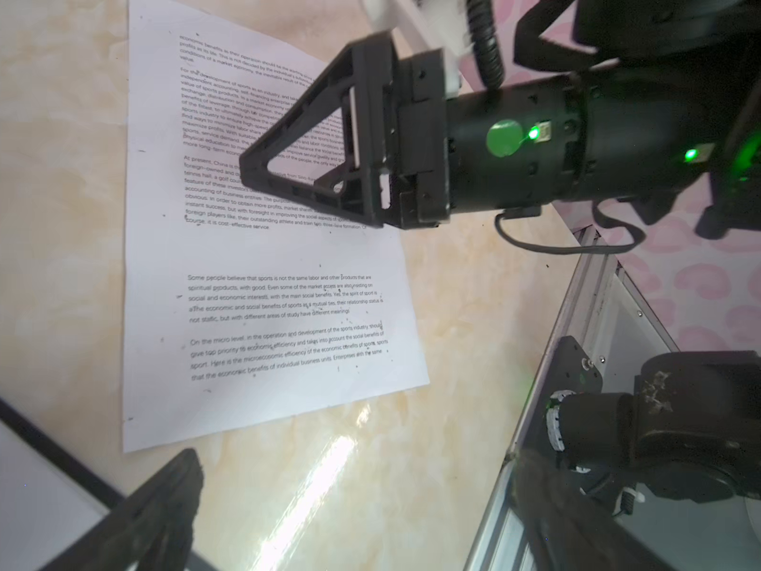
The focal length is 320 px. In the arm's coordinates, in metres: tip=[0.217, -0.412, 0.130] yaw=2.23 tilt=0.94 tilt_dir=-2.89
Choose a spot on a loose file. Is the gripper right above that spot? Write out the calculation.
Loose file: pixel (286, 306)
Where the gripper would land: (257, 444)
Error right in the image ~ 0.011 m
Error up in the image ~ 0.083 m
Image right, in the arm's axes = (cos(yaw), sin(yaw)) = (cos(2.23), sin(2.23)) = (-0.612, 0.790)
Image up, in the arm's axes = (-sin(yaw), cos(yaw)) = (-0.790, -0.612)
Move = error right * image right + error up * image up = 0.011 * (-0.612, 0.790) + 0.083 * (-0.790, -0.612) = (-0.072, -0.042) m
Goal = tip + move = (0.217, -0.412) + (-0.072, -0.042) = (0.145, -0.454) m
Length of the move = sqrt((-0.072)**2 + (-0.042)**2) = 0.083 m
Lined up (within 0.02 m)? 0.083 >= 0.02, so no
